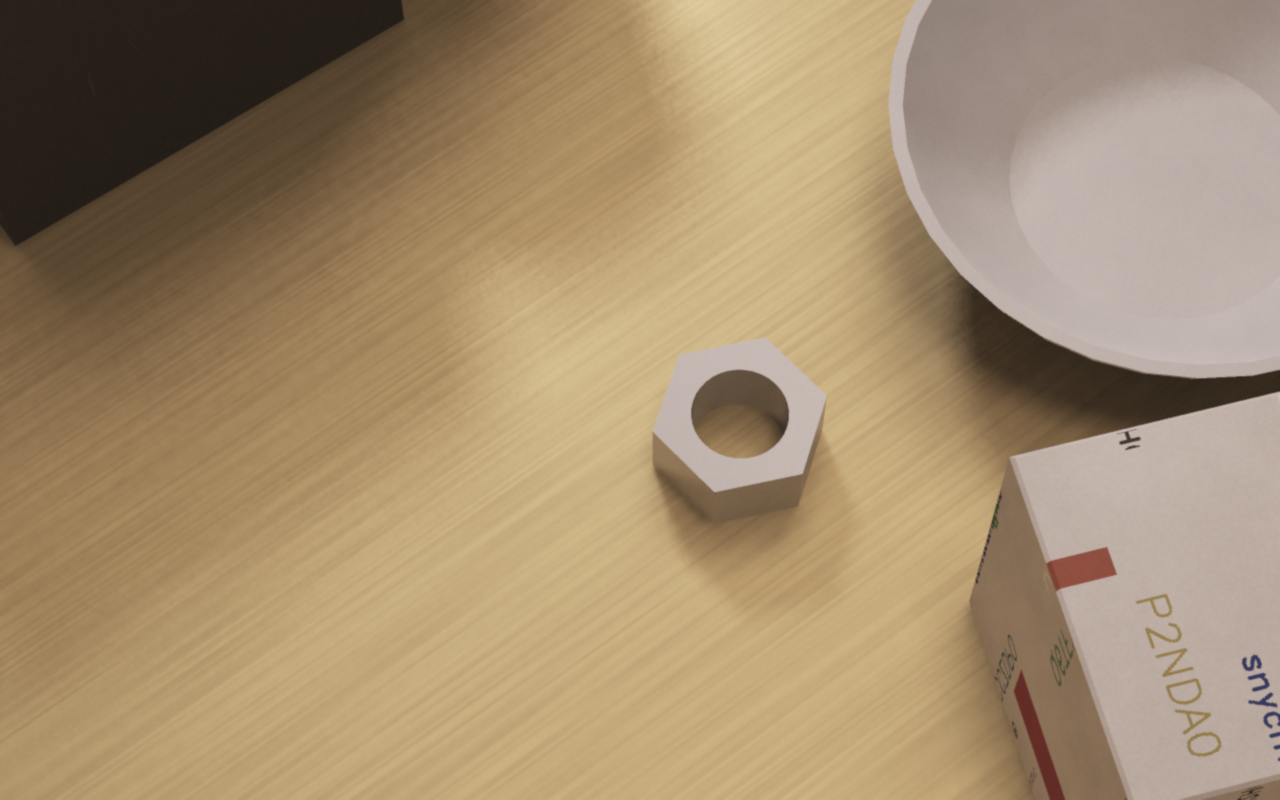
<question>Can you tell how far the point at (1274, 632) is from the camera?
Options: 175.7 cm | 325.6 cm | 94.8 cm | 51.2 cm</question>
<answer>51.2 cm</answer>
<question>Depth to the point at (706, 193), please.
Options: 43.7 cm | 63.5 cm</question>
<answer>63.5 cm</answer>
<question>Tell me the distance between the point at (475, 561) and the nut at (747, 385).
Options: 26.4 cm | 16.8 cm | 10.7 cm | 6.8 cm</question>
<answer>6.8 cm</answer>
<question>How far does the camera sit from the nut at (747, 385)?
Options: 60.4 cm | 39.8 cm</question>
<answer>60.4 cm</answer>
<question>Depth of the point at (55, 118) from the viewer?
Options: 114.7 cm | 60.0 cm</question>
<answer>60.0 cm</answer>
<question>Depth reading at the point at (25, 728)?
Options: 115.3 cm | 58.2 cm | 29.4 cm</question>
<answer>58.2 cm</answer>
